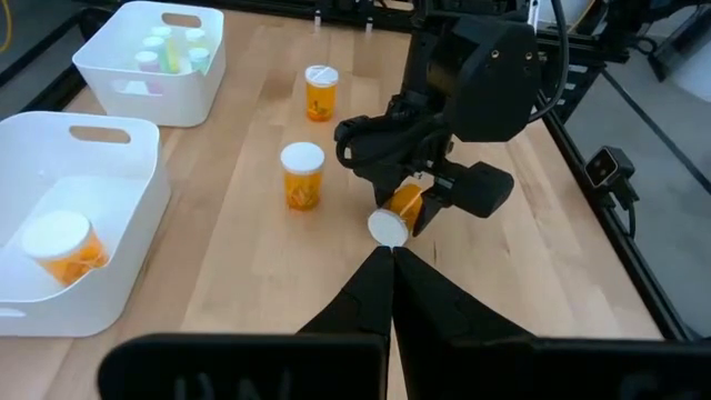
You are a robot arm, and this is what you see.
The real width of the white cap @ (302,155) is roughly 0.043m.
